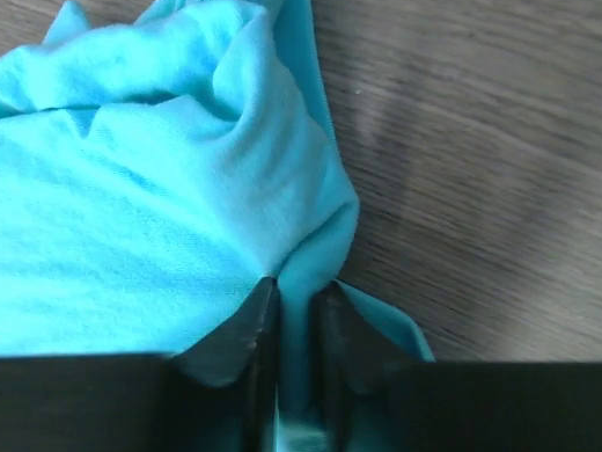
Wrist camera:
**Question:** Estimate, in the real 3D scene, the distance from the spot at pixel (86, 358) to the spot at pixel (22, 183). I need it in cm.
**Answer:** 15 centimeters

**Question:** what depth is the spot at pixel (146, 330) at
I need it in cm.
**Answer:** 15 centimeters

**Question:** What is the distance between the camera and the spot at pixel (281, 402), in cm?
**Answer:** 12 centimeters

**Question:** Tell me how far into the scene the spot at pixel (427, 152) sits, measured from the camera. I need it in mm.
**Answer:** 131 millimeters

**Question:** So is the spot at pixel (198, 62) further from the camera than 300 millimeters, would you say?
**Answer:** no

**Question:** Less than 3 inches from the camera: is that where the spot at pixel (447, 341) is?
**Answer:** no

